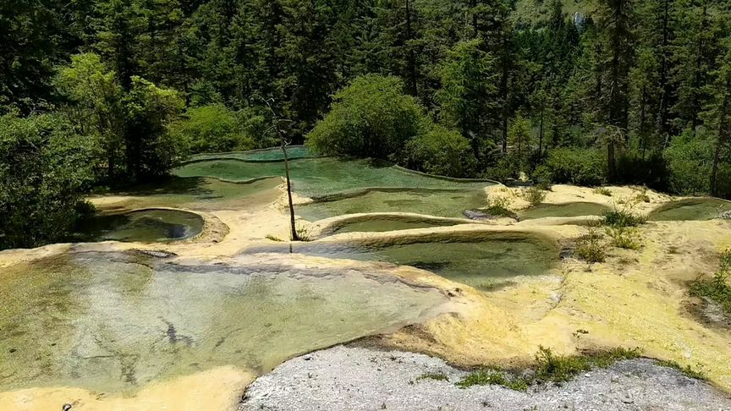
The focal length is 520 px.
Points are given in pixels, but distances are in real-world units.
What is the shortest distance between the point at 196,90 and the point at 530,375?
155ft

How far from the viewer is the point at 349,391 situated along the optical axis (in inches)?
362

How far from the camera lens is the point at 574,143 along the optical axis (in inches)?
1907

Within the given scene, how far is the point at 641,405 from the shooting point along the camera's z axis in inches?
346

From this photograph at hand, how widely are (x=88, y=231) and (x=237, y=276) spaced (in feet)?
29.3

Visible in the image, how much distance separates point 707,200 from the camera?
24578mm

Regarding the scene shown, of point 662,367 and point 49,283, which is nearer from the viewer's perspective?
point 662,367

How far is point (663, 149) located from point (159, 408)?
1477 inches

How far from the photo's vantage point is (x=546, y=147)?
42.0 meters

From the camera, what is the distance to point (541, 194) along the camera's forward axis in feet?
78.3

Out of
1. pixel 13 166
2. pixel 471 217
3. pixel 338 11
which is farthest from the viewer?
pixel 338 11

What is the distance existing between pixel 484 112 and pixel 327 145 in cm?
1060

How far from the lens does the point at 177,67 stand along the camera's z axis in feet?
156

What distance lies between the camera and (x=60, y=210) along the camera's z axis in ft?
59.0

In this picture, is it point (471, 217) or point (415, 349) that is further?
point (471, 217)

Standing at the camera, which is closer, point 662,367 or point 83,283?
point 662,367

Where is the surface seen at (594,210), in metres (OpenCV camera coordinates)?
(9.58, 0.19, 21.86)

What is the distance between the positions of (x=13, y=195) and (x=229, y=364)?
11.0 metres

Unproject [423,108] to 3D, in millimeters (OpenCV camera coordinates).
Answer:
(4123, -6892, 37156)

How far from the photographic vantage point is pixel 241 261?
15.3 metres

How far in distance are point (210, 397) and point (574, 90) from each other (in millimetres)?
56718

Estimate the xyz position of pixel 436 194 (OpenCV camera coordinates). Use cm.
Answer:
(339, -50, 2478)

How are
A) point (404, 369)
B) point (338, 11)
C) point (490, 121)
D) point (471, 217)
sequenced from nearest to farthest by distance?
point (404, 369) < point (471, 217) < point (490, 121) < point (338, 11)
